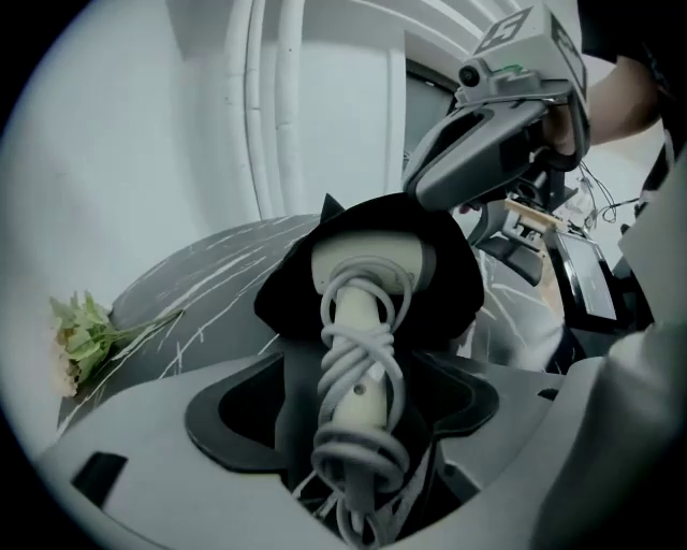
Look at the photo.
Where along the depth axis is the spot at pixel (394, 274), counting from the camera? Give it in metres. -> 0.103 metres.
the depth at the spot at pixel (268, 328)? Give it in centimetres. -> 14.7 centimetres.
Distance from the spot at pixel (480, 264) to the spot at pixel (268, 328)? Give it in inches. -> 12.9 inches.
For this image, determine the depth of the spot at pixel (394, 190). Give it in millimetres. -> 927 millimetres.
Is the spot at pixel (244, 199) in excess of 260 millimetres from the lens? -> Yes.
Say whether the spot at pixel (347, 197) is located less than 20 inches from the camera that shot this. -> No.
